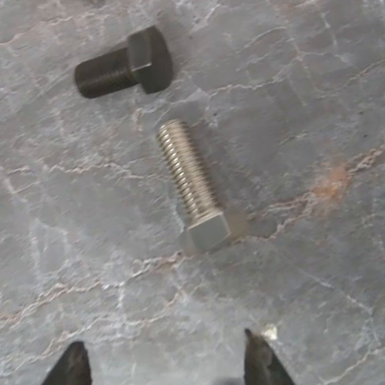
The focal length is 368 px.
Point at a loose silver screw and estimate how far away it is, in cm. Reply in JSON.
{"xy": [199, 184], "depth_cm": 14.9}
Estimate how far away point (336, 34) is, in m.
0.150
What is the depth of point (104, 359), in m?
0.157
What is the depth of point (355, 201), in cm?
14.1
